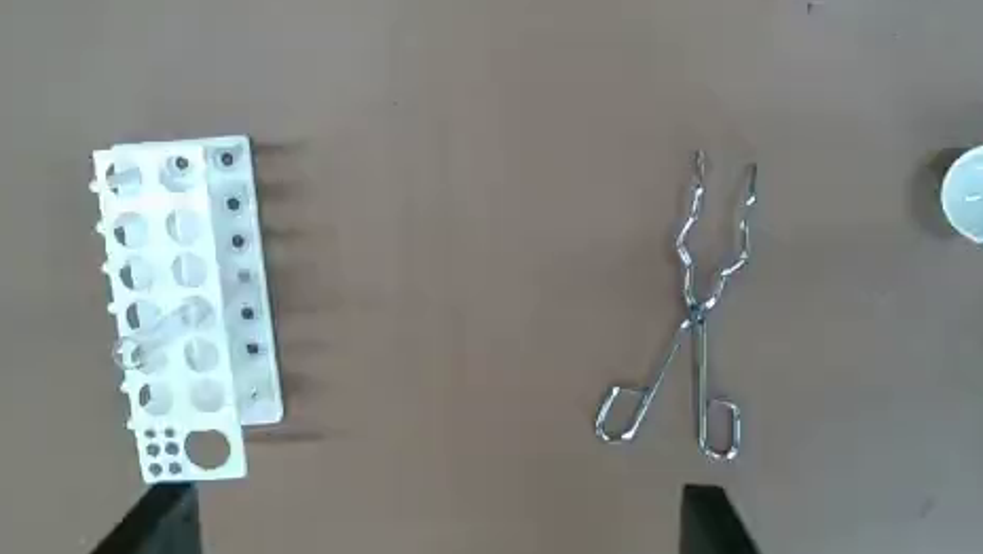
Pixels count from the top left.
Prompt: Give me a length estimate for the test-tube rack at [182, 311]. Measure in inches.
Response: 8.7 in, roughly.

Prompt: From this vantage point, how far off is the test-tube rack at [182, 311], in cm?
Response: Looks like 52.2 cm.

